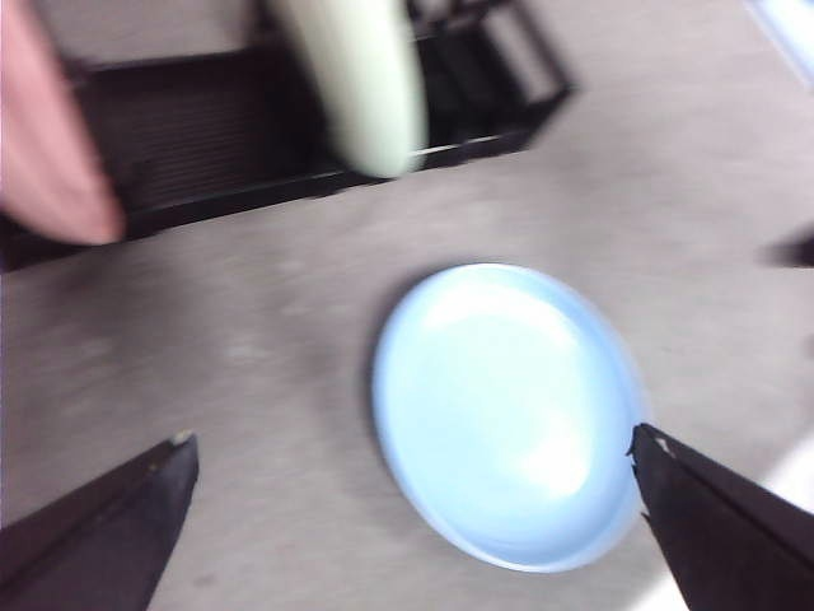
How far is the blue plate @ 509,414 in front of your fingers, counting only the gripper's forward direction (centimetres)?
24.7 centimetres
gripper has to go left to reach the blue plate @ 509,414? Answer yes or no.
No
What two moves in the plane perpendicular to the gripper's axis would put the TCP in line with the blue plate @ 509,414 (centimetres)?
6.4 centimetres to the right, 14.1 centimetres down
